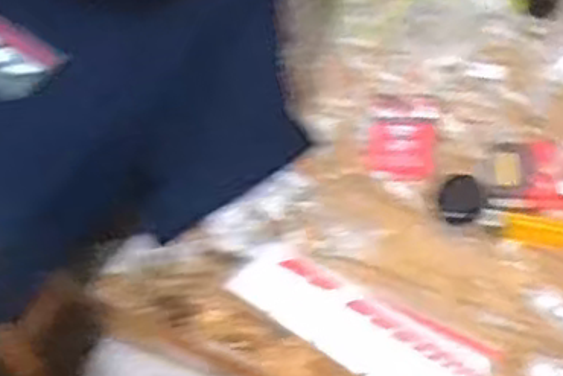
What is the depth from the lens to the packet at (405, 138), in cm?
88.0
